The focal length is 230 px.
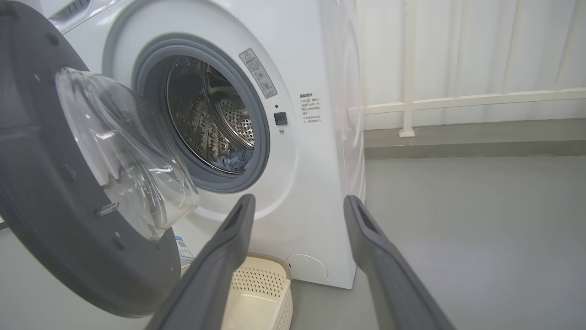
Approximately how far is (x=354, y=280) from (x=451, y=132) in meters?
1.011

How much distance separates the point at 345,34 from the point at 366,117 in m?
0.946

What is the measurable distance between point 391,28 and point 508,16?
1.585ft

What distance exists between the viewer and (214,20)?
36.3 cm

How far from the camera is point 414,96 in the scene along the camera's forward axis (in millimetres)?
1183

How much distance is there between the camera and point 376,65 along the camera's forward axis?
46.48 inches

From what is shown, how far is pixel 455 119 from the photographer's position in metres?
1.202

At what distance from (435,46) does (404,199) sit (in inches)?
30.25

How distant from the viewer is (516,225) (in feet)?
2.202

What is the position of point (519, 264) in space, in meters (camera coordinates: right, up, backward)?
(0.606, -0.219, -0.560)

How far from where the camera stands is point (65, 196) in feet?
0.625

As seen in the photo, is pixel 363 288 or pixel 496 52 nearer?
pixel 363 288

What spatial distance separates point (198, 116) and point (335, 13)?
2.068ft

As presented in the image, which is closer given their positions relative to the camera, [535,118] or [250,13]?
[250,13]

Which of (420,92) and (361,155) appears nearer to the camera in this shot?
(361,155)

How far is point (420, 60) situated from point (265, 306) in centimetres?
127.8

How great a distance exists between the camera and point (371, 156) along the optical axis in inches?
49.03

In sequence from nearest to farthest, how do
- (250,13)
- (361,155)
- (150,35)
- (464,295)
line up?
(250,13) → (150,35) → (464,295) → (361,155)

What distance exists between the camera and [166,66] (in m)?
0.504

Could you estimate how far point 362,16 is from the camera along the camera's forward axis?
1.092m

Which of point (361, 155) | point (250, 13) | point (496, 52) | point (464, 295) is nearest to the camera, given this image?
point (250, 13)

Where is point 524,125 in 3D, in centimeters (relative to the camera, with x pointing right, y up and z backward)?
(116.4, 27.6, -105.6)

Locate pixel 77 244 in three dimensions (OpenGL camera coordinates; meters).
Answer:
(-0.191, -0.056, -0.196)
